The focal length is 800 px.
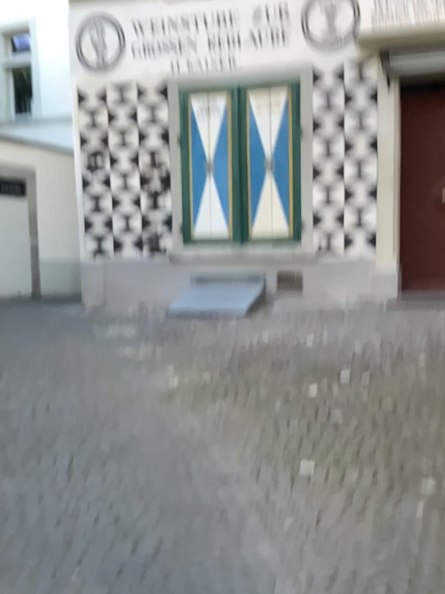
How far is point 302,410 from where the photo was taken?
4872 mm

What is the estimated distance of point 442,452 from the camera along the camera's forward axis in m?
3.95

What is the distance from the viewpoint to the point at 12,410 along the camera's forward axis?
16.0ft

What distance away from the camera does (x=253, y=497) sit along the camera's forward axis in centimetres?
353

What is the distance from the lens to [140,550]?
117 inches

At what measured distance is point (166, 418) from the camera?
4819 mm

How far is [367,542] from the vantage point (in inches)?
118

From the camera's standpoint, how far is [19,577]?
8.89 ft
